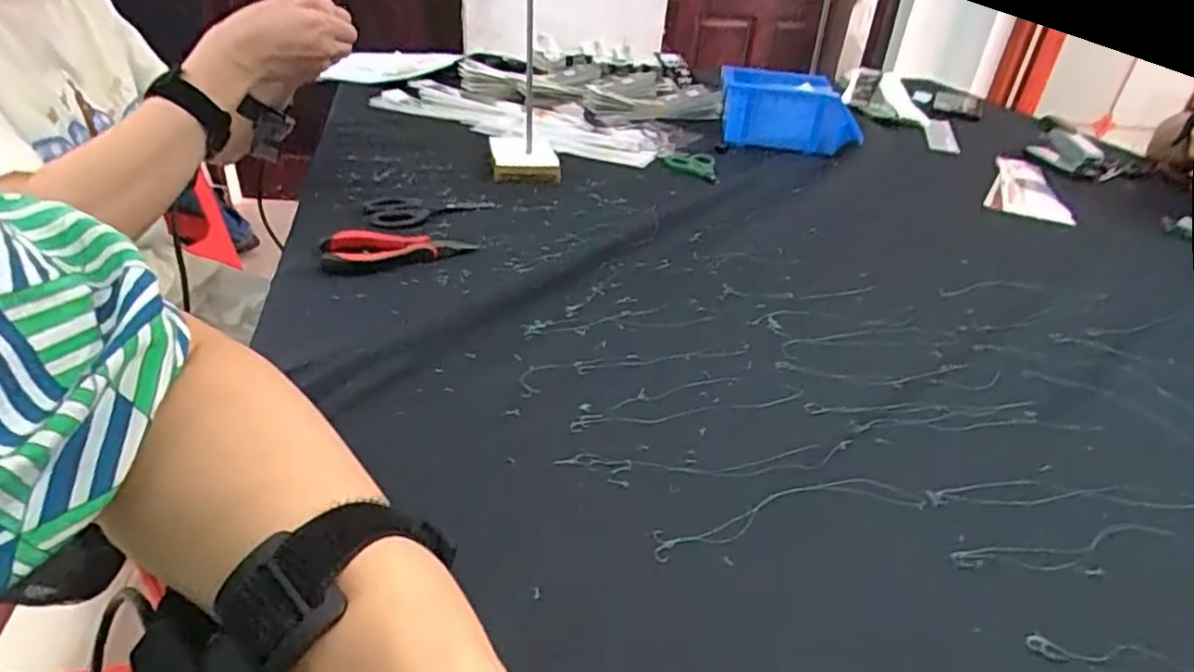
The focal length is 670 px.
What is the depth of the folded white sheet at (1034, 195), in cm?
83.2
